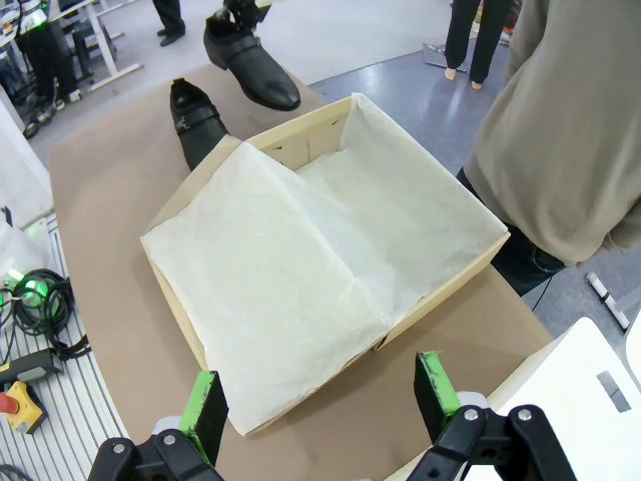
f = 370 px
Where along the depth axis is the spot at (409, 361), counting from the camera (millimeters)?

~447mm

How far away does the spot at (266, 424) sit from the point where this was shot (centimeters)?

~42.7cm

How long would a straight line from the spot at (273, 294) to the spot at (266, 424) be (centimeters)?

~17.7cm

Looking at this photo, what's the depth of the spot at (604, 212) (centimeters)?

~36.3cm

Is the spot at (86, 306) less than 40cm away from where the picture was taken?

no

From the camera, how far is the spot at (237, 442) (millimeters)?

~422mm

